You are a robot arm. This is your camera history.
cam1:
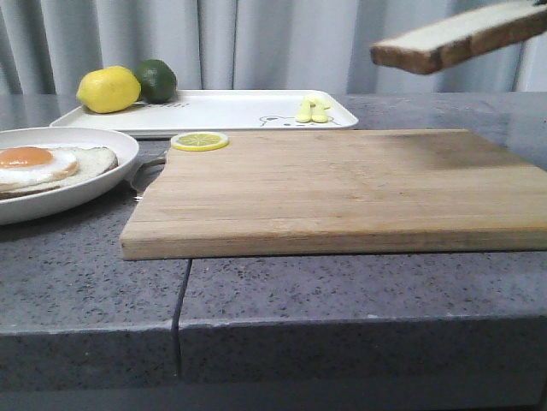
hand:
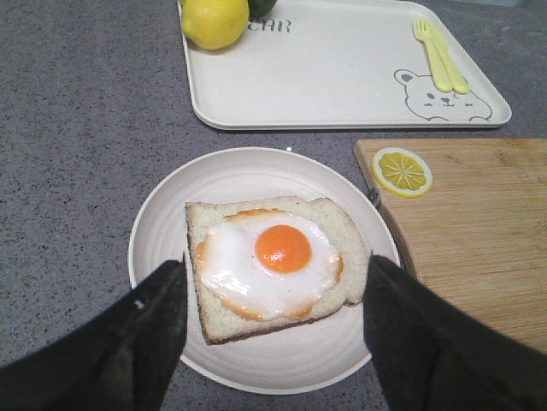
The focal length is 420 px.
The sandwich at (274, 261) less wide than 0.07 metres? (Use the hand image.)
No.
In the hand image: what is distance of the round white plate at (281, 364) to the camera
0.277 metres.
